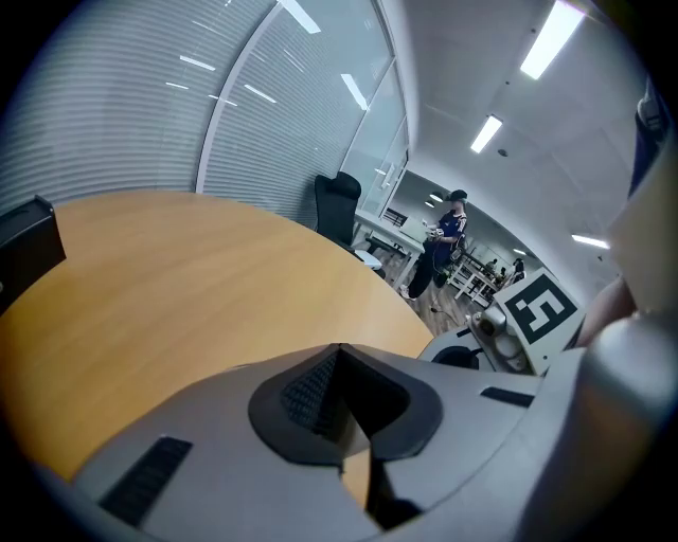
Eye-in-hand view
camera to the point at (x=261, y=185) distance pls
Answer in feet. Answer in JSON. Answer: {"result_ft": 2.5}
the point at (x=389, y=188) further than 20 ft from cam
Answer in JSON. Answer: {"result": false}
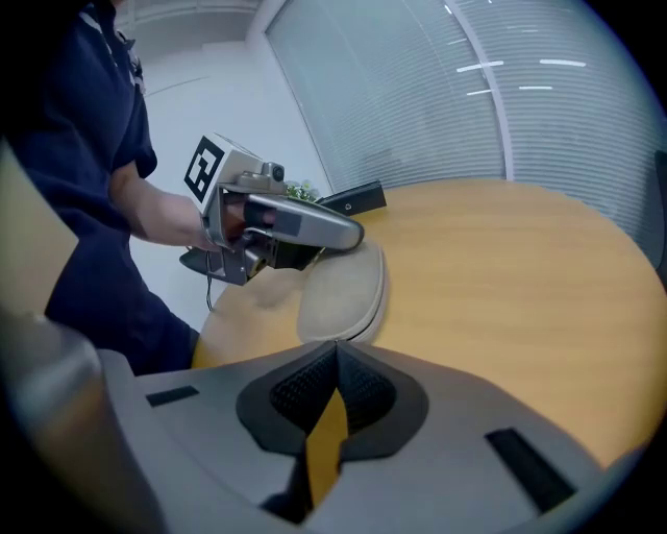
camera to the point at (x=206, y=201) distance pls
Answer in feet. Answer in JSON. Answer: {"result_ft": 0.4}
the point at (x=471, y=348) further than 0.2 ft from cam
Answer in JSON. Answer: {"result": true}
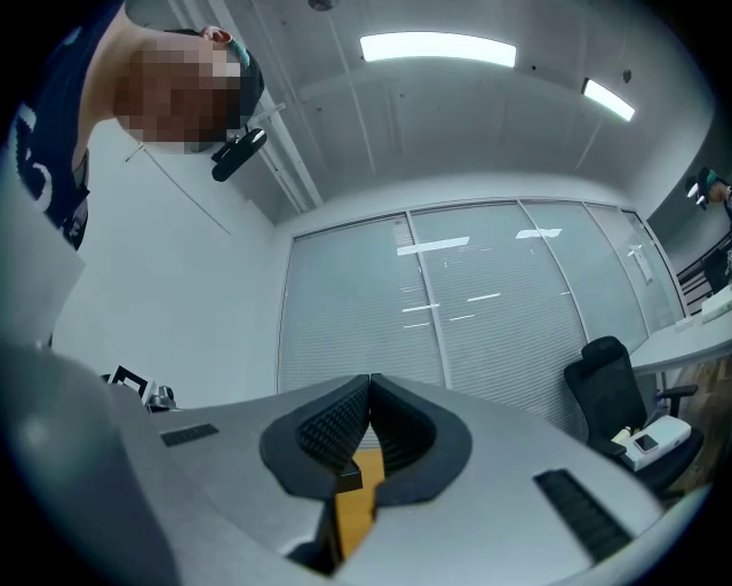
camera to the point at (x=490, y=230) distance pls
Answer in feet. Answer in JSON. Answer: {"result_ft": 3.7}
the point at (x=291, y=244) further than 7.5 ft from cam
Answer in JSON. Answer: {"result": false}
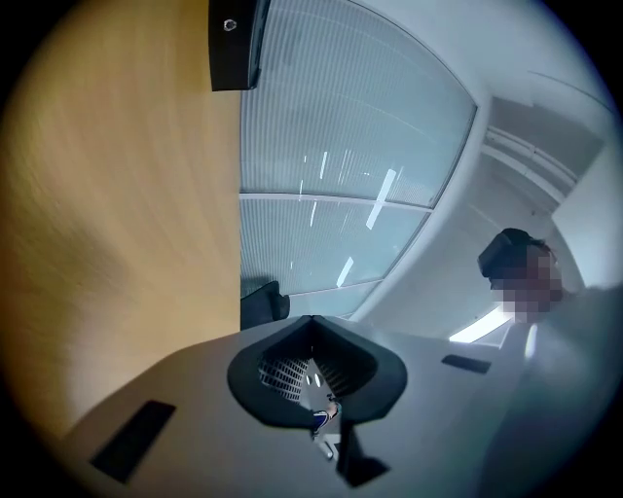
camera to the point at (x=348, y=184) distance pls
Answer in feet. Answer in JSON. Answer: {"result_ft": 2.7}
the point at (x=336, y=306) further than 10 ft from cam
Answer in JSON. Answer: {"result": false}
